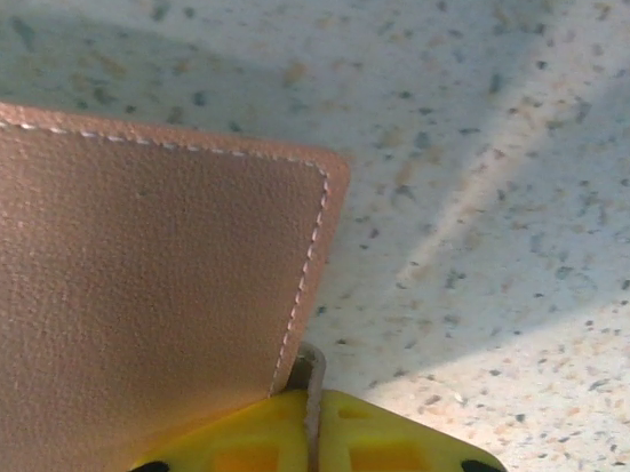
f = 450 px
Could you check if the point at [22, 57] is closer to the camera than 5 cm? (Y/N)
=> N.
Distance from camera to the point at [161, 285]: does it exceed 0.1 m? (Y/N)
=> N.
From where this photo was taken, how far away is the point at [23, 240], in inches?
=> ~2.7 in.
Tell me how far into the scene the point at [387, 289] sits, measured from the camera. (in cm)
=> ~9.0 cm.
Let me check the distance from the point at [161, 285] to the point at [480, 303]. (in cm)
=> ~6.5 cm.
